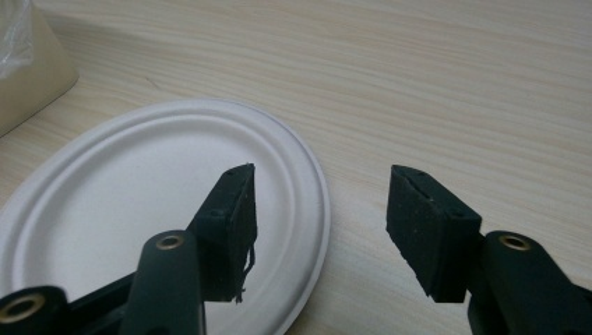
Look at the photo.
Point to the plate, then give the depth in centimeters. (140, 231), 16.5 cm
